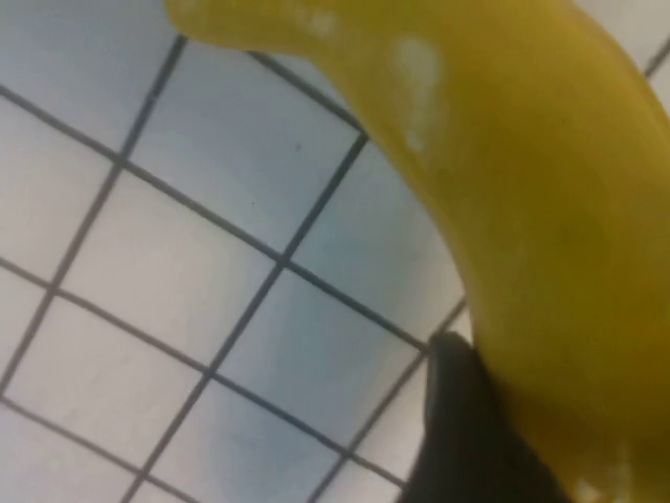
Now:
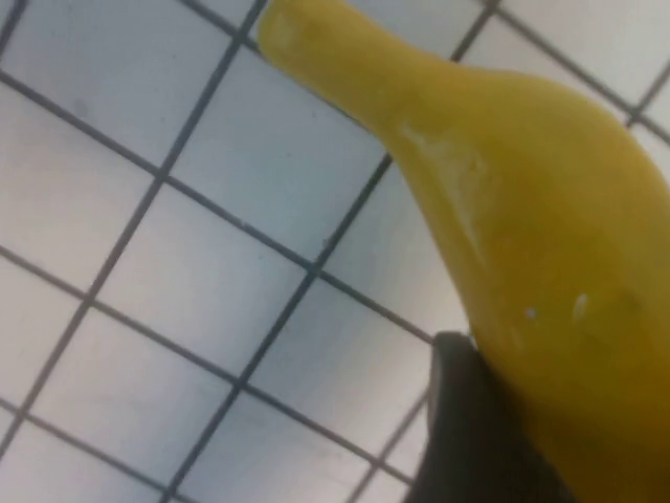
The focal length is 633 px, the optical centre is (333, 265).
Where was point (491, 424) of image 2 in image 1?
on the gripper
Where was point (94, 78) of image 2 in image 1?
out of view
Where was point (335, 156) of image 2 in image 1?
out of view
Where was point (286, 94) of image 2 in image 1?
out of view
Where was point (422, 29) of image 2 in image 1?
out of view
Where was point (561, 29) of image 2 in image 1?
out of view
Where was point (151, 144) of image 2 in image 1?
out of view
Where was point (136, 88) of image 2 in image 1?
out of view
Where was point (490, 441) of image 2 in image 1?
on the gripper
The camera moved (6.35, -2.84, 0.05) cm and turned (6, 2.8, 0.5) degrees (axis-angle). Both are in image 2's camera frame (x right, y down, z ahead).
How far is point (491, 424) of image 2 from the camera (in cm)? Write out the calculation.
Same point in image 1: it moves with the camera, so can't triangulate
Estimated depth ≈ 8.2 cm
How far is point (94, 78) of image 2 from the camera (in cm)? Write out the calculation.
Same point in image 1: out of view, so can't triangulate
Estimated depth ≈ 17.1 cm
